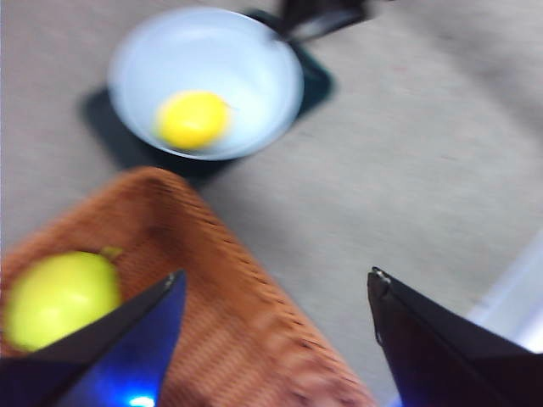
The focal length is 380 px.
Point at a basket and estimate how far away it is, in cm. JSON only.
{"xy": [221, 296], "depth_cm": 36.4}
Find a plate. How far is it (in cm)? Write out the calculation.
Position in the image: (245, 75)
Opposite edges: (111, 60), (299, 107)
Apparent span = √((299 − 111)² + (107 − 60)²) = 194 px
Real span ≈ 24.1 cm
Depth = focal length × real span / apparent span = 380 × 24.1 / 194 = 47.2 cm
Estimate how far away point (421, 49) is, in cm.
51.7
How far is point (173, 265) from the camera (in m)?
0.371
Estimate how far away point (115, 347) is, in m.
0.068
